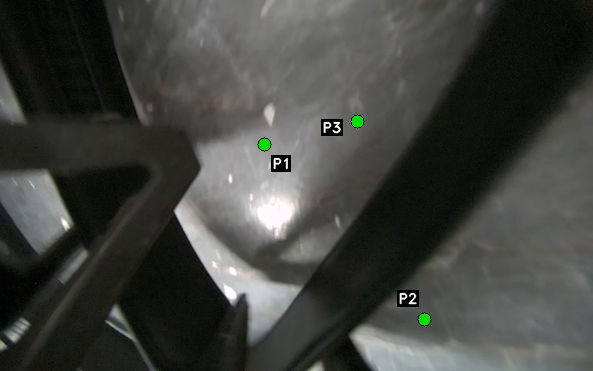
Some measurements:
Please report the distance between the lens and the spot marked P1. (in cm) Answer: 7.9 cm
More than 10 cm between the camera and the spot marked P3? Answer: no
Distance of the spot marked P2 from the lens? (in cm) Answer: 8.1 cm
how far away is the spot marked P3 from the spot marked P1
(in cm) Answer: 3.4 cm
